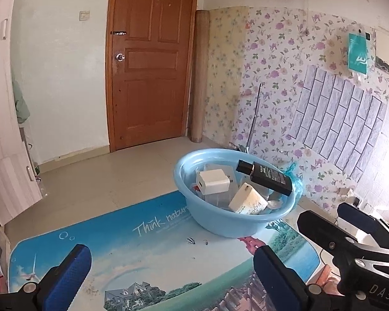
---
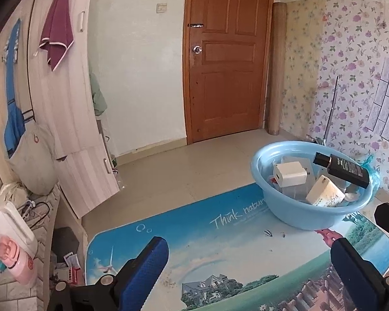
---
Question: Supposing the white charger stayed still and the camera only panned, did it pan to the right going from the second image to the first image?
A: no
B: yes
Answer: B

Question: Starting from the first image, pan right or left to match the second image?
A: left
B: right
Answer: A

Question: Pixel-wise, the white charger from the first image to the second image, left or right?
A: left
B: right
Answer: B

